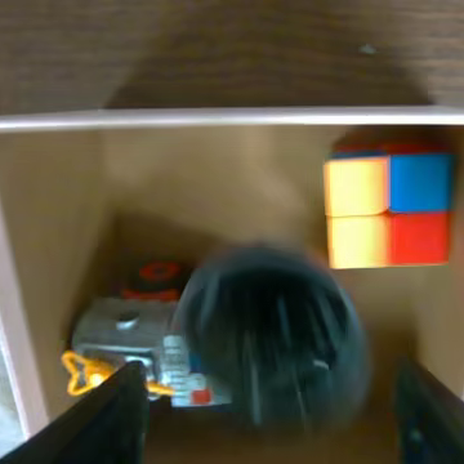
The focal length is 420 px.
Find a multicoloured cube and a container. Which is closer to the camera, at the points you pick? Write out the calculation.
Multicoloured cube: at (387, 181), depth ≈ 17.8 cm
Container: at (98, 187), depth ≈ 23.7 cm
Comparison: 17.8 < 23.7
Closer to the camera: multicoloured cube
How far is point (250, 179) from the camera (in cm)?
23.8
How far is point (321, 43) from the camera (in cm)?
21.1
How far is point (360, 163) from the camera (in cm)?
17.7
